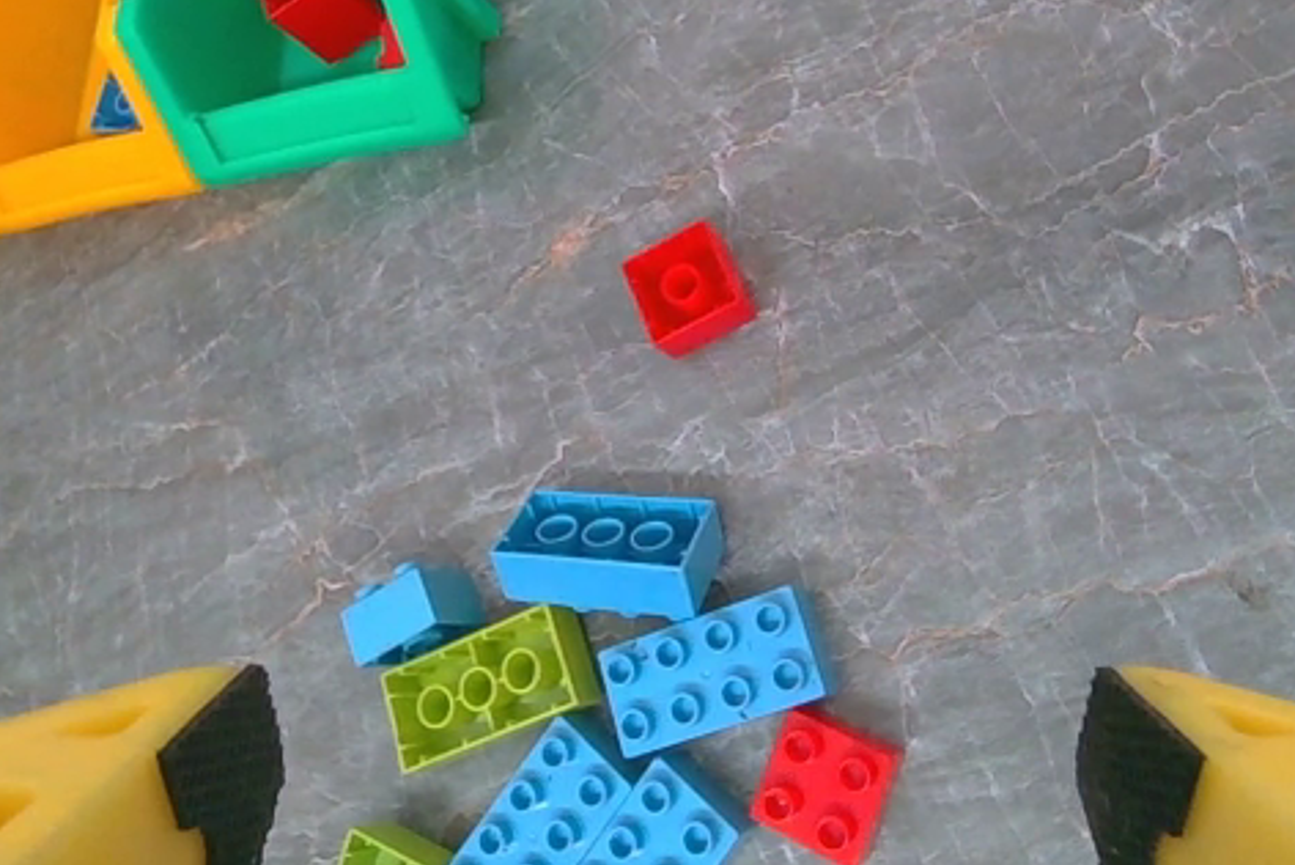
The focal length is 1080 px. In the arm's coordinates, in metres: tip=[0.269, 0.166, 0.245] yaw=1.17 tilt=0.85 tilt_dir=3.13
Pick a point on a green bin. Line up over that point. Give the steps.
Green bin: at (308, 138)
Going straight down, the gripper lands at: (1007, 676)
Error right in the picture ≈ -0.229 m
Error up in the picture ≈ 0.190 m
Picture right, in the arm's axes = (cos(yaw), sin(yaw)) = (cos(1.17), sin(1.17)) = (0.390, 0.921)
Picture up, in the arm's axes = (-sin(yaw), cos(yaw)) = (-0.921, 0.390)
Move = error right * picture right + error up * picture up = -0.229 * (0.390, 0.921) + 0.190 * (-0.921, 0.390) = (-0.264, -0.137) m
New position = tip + move = (0.269, 0.166) + (-0.264, -0.137) = (0.005, 0.029) m
Distance to move = sqrt((-0.264)^2 + (-0.137)^2) = 0.297 m
Lined up before the move (within 0.02 m)? 0.297 >= 0.02, so no
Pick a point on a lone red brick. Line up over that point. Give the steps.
Lone red brick: at (687, 284)
Going straight down, the gripper lands at: (1007, 676)
Error right in the picture ≈ -0.087 m
Error up in the picture ≈ 0.121 m
Picture right, in the arm's axes = (cos(yaw), sin(yaw)) = (cos(1.17), sin(1.17)) = (0.390, 0.921)
Picture up, in the arm's axes = (-sin(yaw), cos(yaw)) = (-0.921, 0.390)
Move = error right * picture right + error up * picture up = -0.087 * (0.390, 0.921) + 0.121 * (-0.921, 0.390) = (-0.145, -0.033) m
New position = tip + move = (0.269, 0.166) + (-0.145, -0.033) = (0.124, 0.133) m
Distance to move = sqrt((-0.145)^2 + (-0.033)^2) = 0.149 m
Lined up before the move (within 0.02 m)? 0.149 >= 0.02, so no
